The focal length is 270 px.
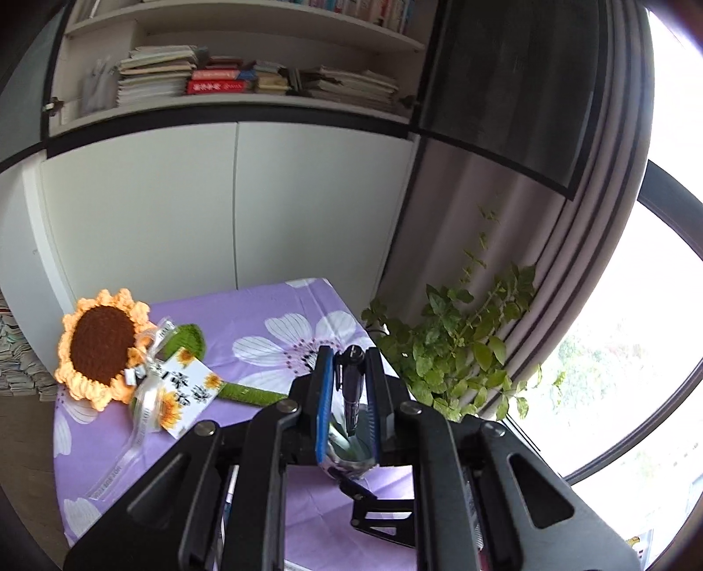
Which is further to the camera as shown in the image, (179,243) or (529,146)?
(179,243)

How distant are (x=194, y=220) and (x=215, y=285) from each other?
0.207 m

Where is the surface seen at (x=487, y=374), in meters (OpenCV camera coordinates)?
(0.401, 0.261, 0.704)

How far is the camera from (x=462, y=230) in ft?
2.463

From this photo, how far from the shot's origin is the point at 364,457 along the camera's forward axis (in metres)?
0.217

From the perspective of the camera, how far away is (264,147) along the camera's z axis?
543 mm

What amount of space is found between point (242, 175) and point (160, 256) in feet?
0.960

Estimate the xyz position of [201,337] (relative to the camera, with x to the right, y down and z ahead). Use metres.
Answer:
(-0.240, 0.079, 0.374)

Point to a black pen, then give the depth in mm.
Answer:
(352, 391), 122 mm

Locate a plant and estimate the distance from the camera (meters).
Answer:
[462,365], 0.667 meters

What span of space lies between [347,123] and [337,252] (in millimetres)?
402

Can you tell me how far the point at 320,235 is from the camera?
0.787m

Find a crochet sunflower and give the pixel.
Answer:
[103,347]

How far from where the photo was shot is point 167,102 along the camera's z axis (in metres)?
0.366

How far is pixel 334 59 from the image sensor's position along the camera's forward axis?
702mm

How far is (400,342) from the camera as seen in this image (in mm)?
717

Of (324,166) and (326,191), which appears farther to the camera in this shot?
(326,191)

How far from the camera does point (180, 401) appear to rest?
27.1 centimetres

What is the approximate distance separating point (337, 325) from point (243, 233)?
1.211ft

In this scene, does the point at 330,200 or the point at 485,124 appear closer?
the point at 485,124
